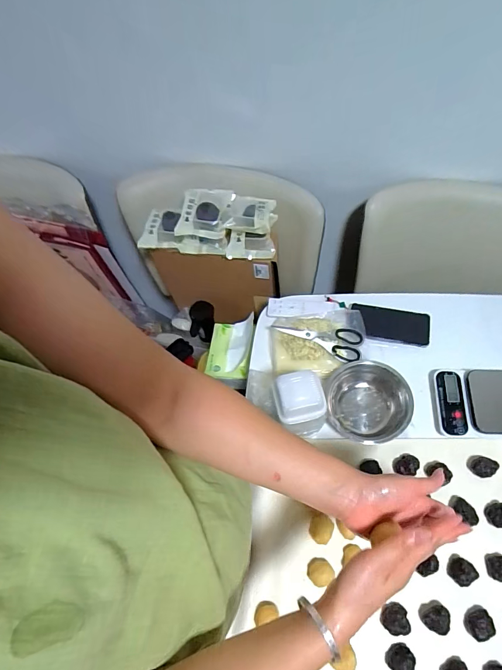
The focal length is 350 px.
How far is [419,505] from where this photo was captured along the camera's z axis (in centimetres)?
33.9

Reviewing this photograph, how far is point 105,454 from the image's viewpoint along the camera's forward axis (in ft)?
0.772

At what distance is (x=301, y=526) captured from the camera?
20.28 inches

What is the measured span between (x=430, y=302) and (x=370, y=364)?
216 mm

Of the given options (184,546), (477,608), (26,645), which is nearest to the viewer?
(26,645)

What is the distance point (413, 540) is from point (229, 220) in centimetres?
60.1

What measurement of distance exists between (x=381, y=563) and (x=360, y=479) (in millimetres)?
85

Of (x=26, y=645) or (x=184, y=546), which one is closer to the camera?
(x=26, y=645)

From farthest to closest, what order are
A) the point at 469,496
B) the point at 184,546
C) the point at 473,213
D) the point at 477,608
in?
the point at 473,213 → the point at 469,496 → the point at 477,608 → the point at 184,546

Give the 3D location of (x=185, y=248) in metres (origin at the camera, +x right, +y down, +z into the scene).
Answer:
(-0.122, -0.155, 0.755)

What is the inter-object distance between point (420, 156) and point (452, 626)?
0.825 metres

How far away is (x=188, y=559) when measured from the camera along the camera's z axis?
290 mm

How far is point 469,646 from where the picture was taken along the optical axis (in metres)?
0.392

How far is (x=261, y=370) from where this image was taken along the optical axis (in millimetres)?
664

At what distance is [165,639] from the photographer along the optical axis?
27.6 centimetres

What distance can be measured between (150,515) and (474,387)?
0.590 m

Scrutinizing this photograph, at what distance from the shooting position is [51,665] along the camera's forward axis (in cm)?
18.4

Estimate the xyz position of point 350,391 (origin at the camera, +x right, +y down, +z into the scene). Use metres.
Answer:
(0.186, 0.110, 0.617)

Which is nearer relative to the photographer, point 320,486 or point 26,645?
point 26,645

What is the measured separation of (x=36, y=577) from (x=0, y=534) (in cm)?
3.5

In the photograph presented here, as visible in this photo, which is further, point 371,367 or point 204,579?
point 371,367

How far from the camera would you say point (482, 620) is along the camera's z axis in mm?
398

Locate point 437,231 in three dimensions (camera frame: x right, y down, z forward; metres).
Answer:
(0.422, -0.223, 0.786)
